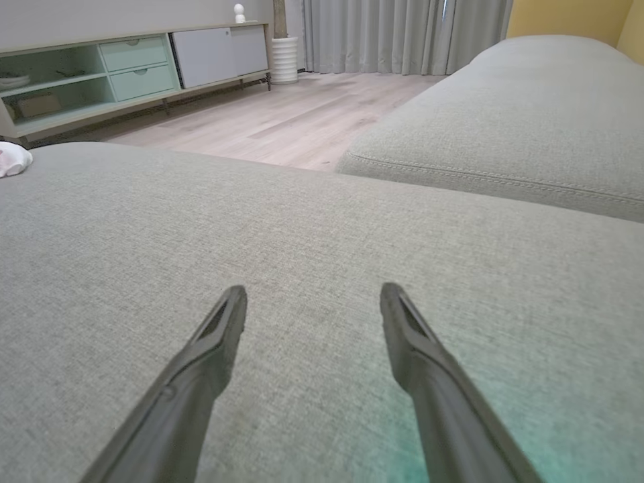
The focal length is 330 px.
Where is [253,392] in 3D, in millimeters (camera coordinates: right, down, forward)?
(-22, 50, 104)

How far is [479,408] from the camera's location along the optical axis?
0.063m

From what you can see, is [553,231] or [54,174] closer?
[553,231]

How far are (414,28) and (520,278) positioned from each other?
3.669 m

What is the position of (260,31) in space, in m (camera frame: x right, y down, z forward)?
(-0.485, -1.642, 2.682)

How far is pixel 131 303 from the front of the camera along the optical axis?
0.142 metres

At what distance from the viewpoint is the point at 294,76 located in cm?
318.9

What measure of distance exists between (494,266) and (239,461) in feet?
0.448

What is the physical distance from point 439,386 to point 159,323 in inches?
4.40

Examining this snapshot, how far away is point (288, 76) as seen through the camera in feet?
10.356

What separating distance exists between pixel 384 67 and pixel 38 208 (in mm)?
3705

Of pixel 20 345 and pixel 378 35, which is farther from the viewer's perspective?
pixel 378 35

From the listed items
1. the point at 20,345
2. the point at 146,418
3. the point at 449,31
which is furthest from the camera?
the point at 449,31

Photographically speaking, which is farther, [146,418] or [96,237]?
[96,237]

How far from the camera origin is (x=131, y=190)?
0.859ft

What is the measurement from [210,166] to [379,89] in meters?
2.707

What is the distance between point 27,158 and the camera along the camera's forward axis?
1.159 feet

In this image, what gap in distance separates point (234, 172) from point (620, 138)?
0.434 meters

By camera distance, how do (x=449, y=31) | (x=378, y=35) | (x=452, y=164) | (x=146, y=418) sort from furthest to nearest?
(x=378, y=35) → (x=449, y=31) → (x=452, y=164) → (x=146, y=418)

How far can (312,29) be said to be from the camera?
3.584 meters

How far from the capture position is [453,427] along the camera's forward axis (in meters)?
0.060

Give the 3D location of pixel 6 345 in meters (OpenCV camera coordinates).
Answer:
(-0.131, 0.043, 0.125)

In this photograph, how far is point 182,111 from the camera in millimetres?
2401
